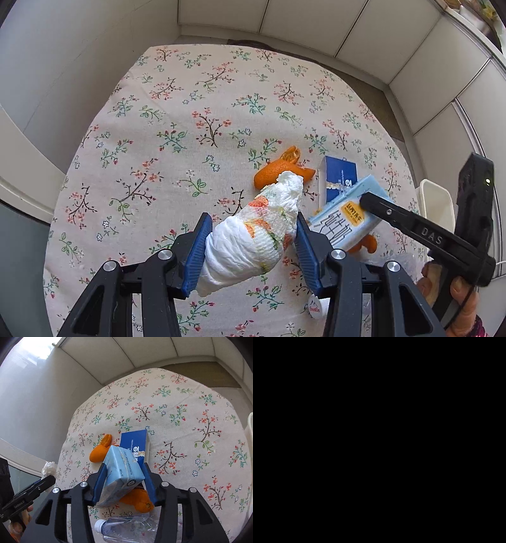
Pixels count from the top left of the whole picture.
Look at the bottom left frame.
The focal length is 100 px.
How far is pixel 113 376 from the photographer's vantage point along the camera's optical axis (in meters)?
0.782

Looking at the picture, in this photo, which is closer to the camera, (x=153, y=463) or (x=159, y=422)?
(x=153, y=463)

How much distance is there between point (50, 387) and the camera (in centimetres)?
43.1

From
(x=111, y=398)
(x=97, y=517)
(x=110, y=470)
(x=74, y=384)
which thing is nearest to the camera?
(x=110, y=470)

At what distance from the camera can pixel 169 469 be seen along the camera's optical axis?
13.8 cm

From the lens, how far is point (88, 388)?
0.738 m

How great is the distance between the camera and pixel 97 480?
8.5cm

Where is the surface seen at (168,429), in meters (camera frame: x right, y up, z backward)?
(0.079, 0.022, -0.162)

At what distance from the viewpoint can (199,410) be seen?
138 mm

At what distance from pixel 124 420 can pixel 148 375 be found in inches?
7.11

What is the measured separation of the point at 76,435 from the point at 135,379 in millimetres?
280

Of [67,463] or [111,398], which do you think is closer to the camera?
[111,398]

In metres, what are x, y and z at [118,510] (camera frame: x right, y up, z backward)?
(-0.011, -0.131, -0.153)

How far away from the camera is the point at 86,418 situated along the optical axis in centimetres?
32.8

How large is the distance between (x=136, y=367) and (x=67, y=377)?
0.582 meters

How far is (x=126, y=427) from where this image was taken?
0.210 metres

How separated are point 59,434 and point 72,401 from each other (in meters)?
0.260
